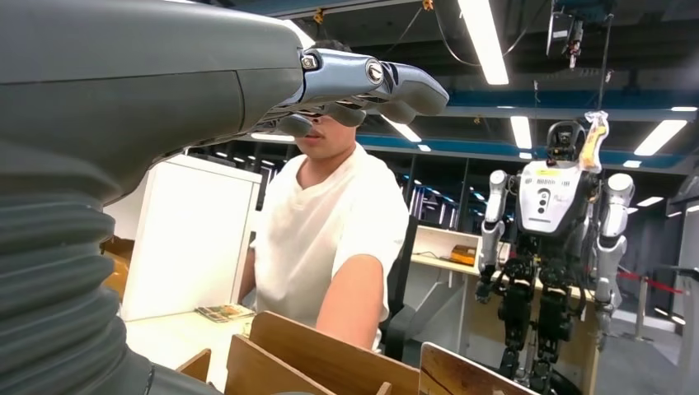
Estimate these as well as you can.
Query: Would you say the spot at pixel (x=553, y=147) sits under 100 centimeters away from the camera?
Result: no
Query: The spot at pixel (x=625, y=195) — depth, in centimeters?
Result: 162.6
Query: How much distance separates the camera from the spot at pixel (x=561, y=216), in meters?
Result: 1.733
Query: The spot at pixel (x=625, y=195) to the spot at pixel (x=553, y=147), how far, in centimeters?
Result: 44.4
